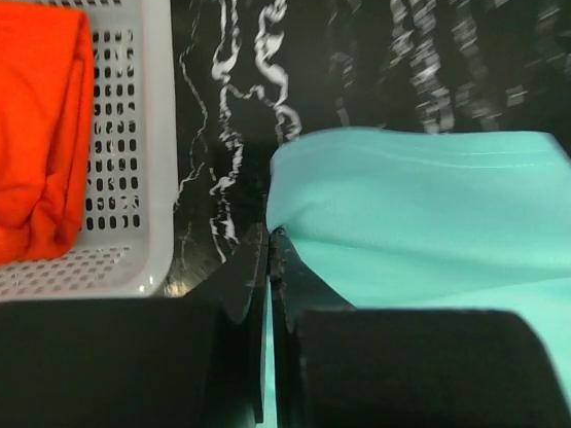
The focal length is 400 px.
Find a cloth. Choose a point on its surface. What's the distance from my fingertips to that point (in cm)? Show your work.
Where the fingertips would meet: pixel (271, 239), depth: about 14.9 cm
Cloth: pixel (20, 59), depth: about 30.4 cm
Forward = object depth - fingertip depth = 30.4 - 14.9 = 15.5 cm
Right of the fingertips: about -19.4 cm
Down from the fingertips: about -11.7 cm
Distance = sqrt(forward^2 + right^2 + down^2) = sqrt(15.5^2 + (-19.4)^2 + (-11.7)^2) = 27.4 cm
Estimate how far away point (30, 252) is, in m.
0.29
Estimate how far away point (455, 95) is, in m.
0.35
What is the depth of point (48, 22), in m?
0.31
